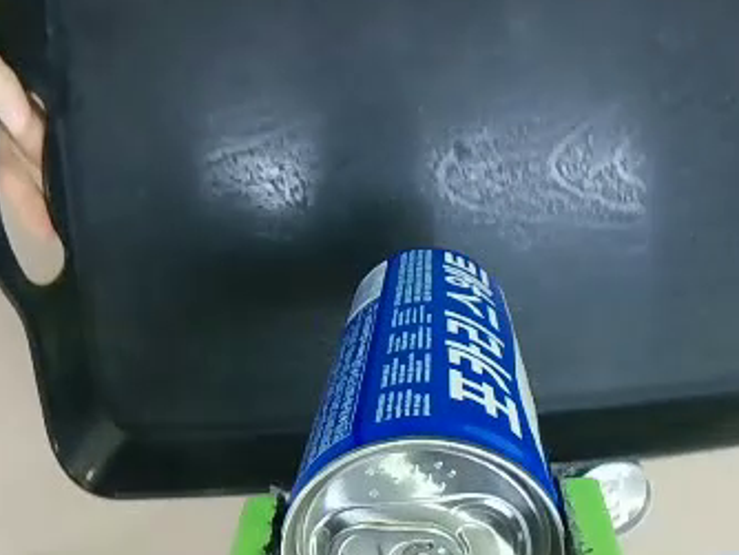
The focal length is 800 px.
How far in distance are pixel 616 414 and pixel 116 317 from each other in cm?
24.4

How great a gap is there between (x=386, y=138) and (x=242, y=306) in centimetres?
10.0

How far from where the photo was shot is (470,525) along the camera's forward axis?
0.414ft

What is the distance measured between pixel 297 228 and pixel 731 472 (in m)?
0.444

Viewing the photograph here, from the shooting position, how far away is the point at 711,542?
0.614 meters

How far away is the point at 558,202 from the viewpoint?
0.354 meters

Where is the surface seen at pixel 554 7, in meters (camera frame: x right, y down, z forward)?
(0.082, -0.120, 0.336)

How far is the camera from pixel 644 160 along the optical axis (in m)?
0.350

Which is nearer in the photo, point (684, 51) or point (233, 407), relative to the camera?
point (684, 51)

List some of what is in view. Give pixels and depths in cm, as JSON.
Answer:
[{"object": "can", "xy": [430, 414], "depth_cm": 13.5}, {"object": "tray", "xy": [430, 38], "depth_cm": 33.9}]

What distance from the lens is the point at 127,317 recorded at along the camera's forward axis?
14.40 inches

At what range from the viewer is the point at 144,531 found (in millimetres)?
591

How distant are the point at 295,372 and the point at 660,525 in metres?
0.392

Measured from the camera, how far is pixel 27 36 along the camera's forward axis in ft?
1.069

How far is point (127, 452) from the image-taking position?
1.235 ft

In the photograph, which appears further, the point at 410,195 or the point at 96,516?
the point at 96,516

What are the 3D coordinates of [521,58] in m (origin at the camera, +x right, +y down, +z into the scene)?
(0.067, -0.097, 0.341)
